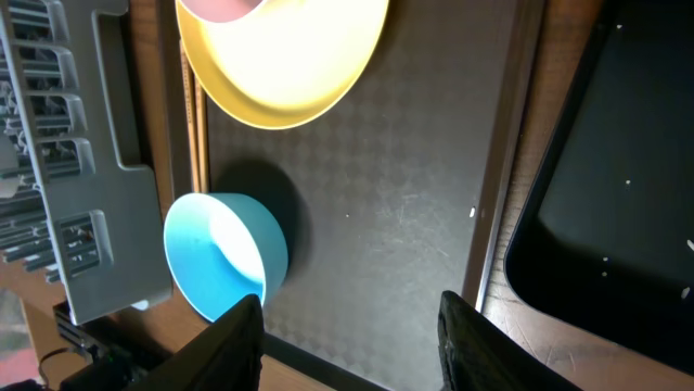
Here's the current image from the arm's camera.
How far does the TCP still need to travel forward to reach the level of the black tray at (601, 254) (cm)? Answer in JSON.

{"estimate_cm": 9}

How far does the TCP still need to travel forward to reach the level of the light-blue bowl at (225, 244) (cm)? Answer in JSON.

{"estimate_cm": 22}

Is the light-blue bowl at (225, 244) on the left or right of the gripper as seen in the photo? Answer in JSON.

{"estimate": "left"}

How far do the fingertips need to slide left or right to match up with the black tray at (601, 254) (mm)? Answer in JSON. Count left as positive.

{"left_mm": -144}

